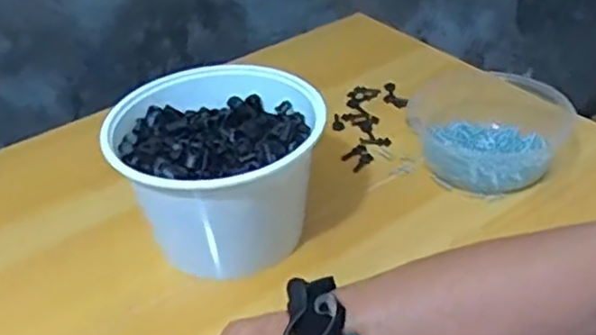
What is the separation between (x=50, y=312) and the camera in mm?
536

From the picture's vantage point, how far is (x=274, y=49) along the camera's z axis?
828 millimetres

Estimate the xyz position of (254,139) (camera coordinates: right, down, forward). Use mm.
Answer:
(-35, -23, 572)

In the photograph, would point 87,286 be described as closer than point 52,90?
Yes

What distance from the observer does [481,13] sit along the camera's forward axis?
126.4cm

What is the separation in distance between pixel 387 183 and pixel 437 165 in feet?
0.17

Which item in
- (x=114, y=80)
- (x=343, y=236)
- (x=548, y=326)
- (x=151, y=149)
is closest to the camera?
(x=548, y=326)

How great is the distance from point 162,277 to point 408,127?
290 millimetres

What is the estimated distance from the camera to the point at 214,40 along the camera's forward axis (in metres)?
0.94

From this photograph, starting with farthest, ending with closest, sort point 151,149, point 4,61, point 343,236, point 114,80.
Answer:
point 114,80
point 4,61
point 343,236
point 151,149

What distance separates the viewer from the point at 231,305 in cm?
55.4

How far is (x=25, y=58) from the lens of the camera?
81.1 centimetres

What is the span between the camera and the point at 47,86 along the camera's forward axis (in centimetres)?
84.1

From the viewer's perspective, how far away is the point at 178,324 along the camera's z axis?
0.55 meters

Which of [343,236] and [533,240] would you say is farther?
[343,236]

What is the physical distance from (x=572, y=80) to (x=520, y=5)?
1.343 feet

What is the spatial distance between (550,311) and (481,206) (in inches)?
11.70

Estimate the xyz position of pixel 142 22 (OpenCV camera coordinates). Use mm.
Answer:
(-193, -179, 874)

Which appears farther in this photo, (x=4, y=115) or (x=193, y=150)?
(x=4, y=115)

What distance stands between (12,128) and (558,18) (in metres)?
1.05

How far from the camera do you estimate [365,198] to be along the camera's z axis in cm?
64.0

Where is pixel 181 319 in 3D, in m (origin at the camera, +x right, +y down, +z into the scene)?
(-0.091, 0.119, 0.550)

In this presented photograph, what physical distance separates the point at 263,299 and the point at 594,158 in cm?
33.2
